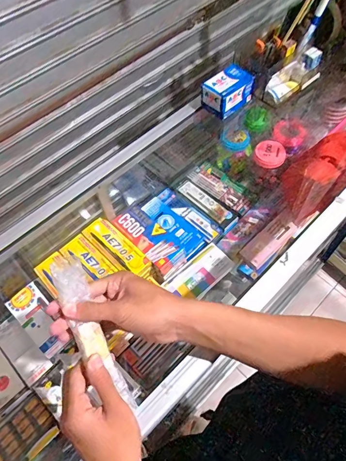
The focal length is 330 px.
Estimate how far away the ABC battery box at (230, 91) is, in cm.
63.6
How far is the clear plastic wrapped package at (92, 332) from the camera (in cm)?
36.7
